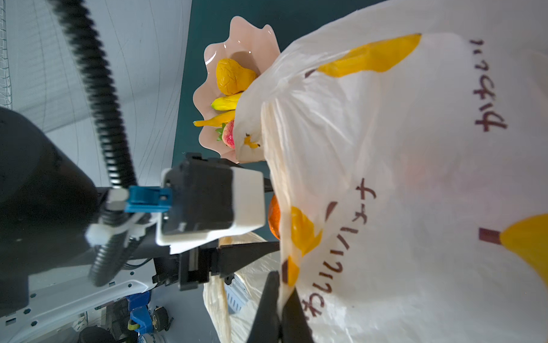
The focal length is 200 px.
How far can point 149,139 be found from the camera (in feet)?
2.19

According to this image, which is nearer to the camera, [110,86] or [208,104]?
[110,86]

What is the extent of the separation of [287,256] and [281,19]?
442mm

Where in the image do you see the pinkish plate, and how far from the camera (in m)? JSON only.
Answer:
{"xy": [240, 38], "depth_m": 0.413}

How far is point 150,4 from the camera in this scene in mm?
535

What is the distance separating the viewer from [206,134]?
1.554ft

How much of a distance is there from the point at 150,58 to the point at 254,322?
715mm

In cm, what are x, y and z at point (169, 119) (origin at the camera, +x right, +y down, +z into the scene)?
(-35.3, -16.5, 68.1)

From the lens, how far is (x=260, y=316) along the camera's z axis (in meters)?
0.07

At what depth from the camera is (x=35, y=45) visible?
17.13 inches

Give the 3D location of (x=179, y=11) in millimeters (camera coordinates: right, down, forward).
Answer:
(-275, -433, 583)

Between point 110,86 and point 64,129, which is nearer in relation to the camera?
point 110,86

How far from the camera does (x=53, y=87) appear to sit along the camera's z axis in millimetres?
479

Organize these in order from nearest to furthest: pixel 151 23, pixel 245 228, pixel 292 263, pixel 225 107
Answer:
pixel 292 263, pixel 245 228, pixel 225 107, pixel 151 23

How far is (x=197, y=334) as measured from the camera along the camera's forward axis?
0.61 meters

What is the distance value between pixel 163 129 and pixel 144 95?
113 millimetres

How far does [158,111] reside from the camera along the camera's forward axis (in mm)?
650

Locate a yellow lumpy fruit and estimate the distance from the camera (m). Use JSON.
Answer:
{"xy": [232, 76], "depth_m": 0.403}

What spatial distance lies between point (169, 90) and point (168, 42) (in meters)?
0.13

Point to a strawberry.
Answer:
[229, 135]
